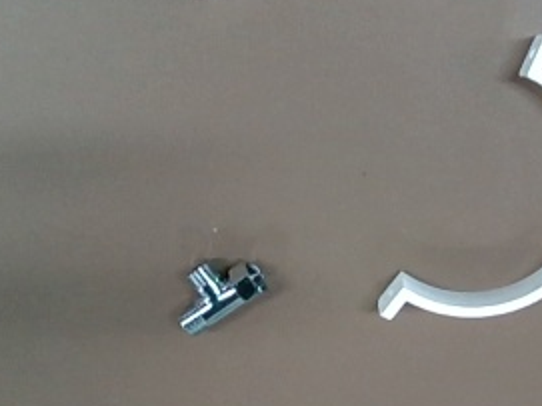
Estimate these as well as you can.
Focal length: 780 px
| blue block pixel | not in frame |
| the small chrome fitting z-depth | 48.2 cm |
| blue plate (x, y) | blue plate not found |
